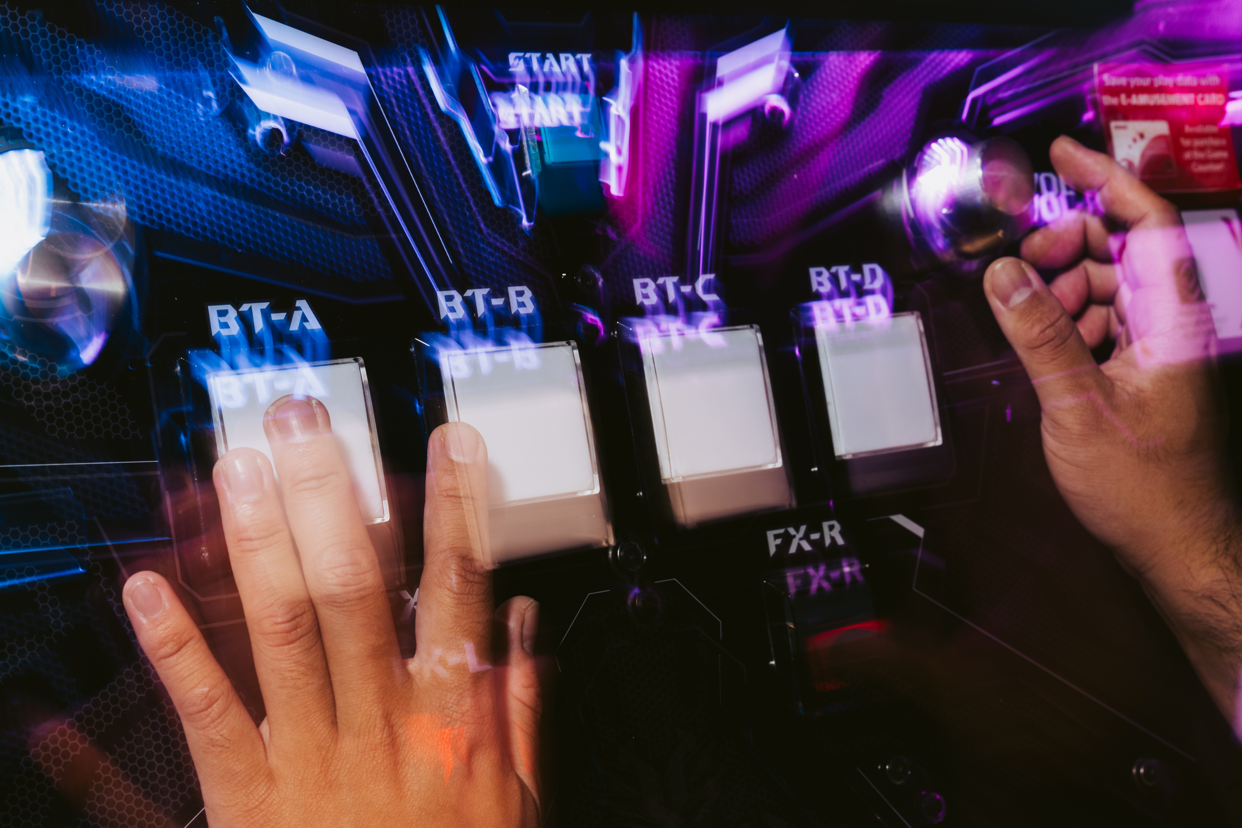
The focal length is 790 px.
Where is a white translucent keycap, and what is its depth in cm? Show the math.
Pixel: (532, 444)
Opposite edges: (499, 348), (564, 549)
Apparent span = √((564 - 499)² + (549 - 348)²) = 211 px
Actual span ≈ 6.3 cm
Distance = focal length · actual span / apparent span = 790 · 6.3 / 211 = 23.6 cm
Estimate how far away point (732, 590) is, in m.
0.26
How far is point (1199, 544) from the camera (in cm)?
32.3
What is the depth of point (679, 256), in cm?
26.4
